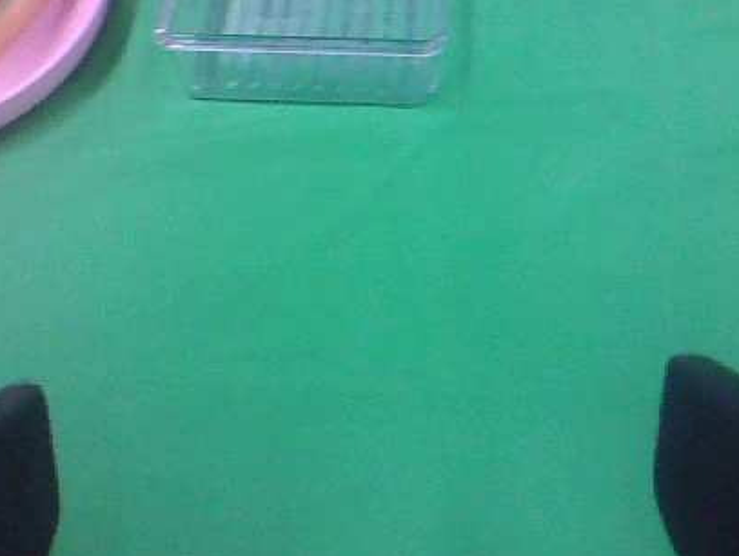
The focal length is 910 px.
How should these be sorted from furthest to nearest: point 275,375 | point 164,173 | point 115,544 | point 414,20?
1. point 414,20
2. point 164,173
3. point 275,375
4. point 115,544

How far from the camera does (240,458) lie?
354 millimetres

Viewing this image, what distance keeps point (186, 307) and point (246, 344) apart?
31mm

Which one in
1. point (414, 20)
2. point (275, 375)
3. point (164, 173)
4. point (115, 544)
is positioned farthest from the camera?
point (414, 20)

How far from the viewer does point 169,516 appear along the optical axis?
344 mm

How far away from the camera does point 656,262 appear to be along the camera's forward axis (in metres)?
0.393

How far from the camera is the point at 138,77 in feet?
1.468

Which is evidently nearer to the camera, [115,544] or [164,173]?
[115,544]

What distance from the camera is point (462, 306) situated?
15.10 inches

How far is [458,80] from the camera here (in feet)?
1.457

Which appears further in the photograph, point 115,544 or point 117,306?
point 117,306

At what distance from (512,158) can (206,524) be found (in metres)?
0.208

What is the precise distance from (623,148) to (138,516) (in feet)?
0.865

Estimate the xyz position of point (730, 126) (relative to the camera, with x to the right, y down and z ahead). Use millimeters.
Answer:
(169, -71, 429)

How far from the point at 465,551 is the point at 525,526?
0.024 metres

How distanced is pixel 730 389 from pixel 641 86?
0.360 m

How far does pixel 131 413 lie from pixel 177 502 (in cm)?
4.1

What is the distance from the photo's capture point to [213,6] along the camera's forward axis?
0.469 meters

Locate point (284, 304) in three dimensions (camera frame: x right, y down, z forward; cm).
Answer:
(-3.6, 1.1, 38.5)

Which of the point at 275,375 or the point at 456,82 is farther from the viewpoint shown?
the point at 456,82

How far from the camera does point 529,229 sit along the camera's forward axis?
402 mm

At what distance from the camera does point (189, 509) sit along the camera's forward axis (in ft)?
1.133

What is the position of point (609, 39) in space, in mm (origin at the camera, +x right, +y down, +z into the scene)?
(121, -121, 456)
